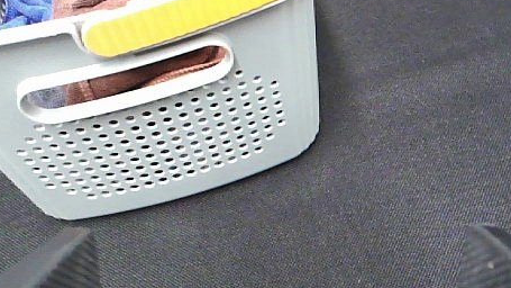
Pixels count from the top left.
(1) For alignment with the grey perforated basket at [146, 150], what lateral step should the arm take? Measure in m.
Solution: 0.084 m left
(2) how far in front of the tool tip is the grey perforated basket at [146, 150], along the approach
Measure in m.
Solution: 0.238 m
